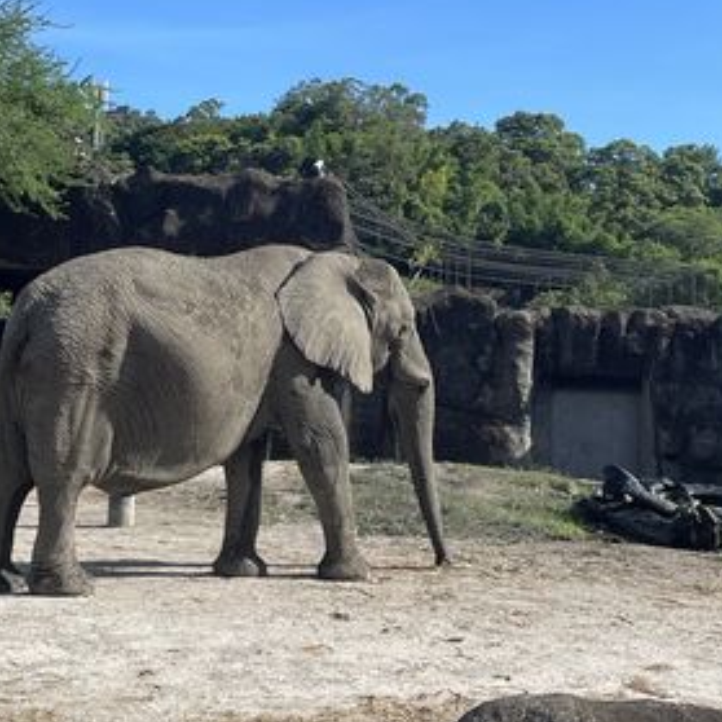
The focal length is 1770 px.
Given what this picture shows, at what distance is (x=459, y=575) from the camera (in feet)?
38.0

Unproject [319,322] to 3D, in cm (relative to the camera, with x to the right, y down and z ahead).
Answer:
(-26, -25, 1126)

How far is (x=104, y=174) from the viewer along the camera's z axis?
120 ft

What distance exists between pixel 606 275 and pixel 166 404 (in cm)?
4295

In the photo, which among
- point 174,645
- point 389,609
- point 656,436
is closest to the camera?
point 174,645

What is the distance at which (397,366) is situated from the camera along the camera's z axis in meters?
12.5

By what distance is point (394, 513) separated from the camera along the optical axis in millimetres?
15094

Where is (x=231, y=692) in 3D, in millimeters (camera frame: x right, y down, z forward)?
(-521, 1321, 7213)

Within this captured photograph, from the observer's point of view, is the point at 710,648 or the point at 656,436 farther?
the point at 656,436

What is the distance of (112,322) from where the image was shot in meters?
10.2

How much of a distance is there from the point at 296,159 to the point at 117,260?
179 ft

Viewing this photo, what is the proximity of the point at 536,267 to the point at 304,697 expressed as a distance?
1856 inches

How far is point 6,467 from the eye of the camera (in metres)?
10.2

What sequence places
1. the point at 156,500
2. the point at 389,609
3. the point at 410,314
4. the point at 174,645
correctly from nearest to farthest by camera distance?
the point at 174,645 → the point at 389,609 → the point at 410,314 → the point at 156,500

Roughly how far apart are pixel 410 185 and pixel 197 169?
311 inches

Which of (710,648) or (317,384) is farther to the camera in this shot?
(317,384)

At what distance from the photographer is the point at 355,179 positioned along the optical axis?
62898 mm

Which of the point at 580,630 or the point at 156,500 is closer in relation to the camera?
the point at 580,630

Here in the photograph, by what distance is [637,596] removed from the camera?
433 inches

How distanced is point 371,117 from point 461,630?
223 ft

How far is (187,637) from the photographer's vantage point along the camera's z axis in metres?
8.45

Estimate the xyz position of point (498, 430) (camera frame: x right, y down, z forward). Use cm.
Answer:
(262, 132, 3446)

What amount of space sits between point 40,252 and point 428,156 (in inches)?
1344
